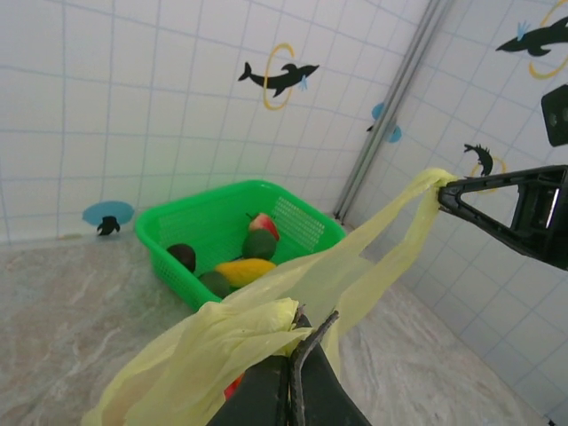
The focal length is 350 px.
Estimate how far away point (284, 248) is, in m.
0.781
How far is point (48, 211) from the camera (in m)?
0.590
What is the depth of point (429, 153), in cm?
82.8
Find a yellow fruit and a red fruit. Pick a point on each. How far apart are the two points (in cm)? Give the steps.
Yellow fruit: pixel (241, 272), depth ≈ 60.7 cm
Red fruit: pixel (261, 222), depth ≈ 75.1 cm
Offset in the image plane ≈ 8.9 cm
Depth offset = 75.1 - 60.7 = 14.4 cm
Straight-line distance = sqrt(offset in the image plane^2 + depth offset^2) = sqrt(8.9^2 + 14.4^2) = 16.9 cm
